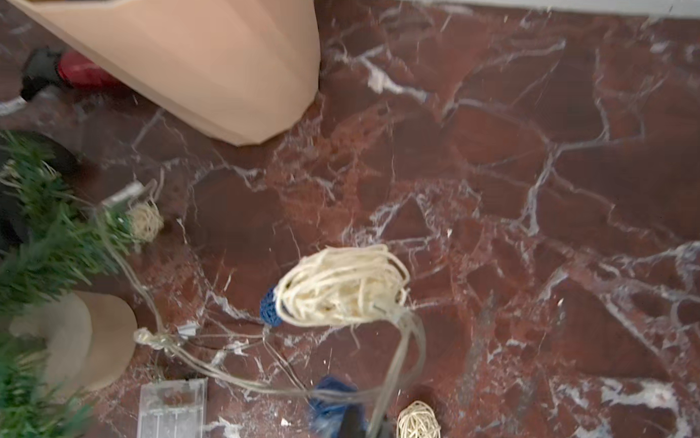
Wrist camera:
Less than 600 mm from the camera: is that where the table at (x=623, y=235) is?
yes
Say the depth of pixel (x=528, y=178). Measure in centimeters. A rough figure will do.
The z-distance from the camera to pixel (x=528, y=178) is 30 cm.
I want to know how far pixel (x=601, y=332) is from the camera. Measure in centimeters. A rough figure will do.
From the viewpoint of this photo, pixel (x=601, y=332) is 26 cm away.
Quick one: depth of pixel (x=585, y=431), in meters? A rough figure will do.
In camera coordinates, pixel (x=585, y=431) has a depth of 0.25 m.
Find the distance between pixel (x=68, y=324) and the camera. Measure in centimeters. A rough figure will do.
Pixel (x=68, y=324) sits 28 cm from the camera.
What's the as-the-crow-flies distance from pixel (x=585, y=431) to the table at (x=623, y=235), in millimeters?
A straight line from pixel (x=585, y=431) to the table at (x=623, y=235) would be 149 mm long.
